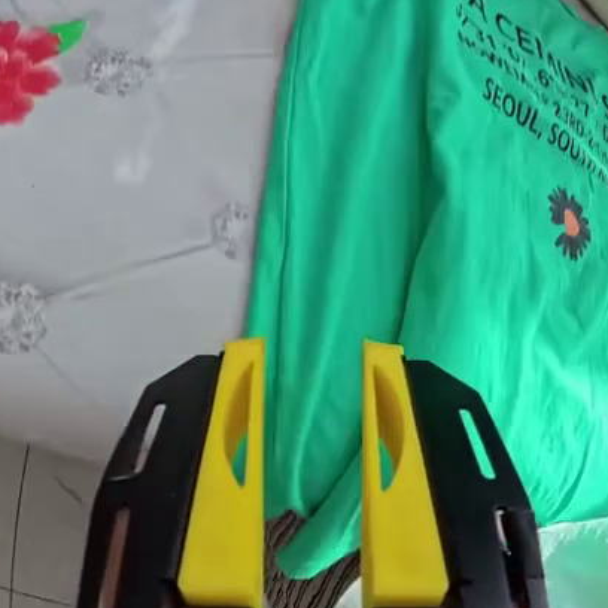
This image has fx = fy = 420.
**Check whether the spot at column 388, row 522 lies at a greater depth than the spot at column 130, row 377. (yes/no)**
No

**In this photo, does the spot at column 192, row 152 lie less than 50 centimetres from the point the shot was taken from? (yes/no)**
Yes

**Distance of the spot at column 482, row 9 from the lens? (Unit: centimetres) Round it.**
34 centimetres

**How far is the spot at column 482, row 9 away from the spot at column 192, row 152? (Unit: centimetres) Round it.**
34 centimetres

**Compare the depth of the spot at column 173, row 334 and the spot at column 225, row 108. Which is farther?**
The spot at column 225, row 108

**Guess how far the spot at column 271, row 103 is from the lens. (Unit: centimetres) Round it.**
25 centimetres

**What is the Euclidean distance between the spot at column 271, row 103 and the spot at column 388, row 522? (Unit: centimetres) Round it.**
25 centimetres

